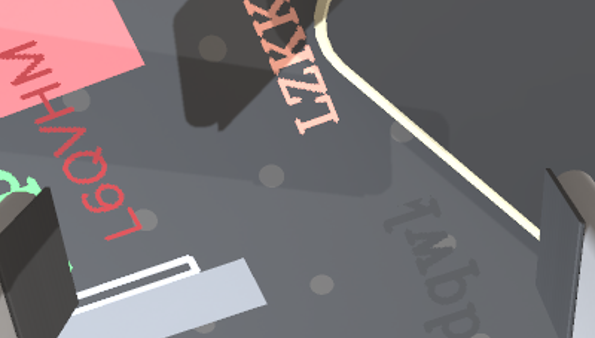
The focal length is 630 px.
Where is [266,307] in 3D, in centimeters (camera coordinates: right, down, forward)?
(-0.6, 2.9, 13.6)

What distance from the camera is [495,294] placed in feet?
0.432

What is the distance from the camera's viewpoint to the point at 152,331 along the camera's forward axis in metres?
0.140

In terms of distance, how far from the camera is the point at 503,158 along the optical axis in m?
0.109

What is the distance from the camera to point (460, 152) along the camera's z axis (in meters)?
0.109

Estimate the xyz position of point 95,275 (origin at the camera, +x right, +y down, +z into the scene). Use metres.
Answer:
(-0.040, 0.021, 0.134)

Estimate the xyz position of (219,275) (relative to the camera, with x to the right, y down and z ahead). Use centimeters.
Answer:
(-1.5, 2.1, 13.3)

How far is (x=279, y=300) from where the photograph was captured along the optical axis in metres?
0.135

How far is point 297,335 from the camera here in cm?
13.9

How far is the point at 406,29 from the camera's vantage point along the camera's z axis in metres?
0.101

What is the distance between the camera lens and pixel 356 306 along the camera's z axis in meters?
0.135

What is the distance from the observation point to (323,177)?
0.401 feet
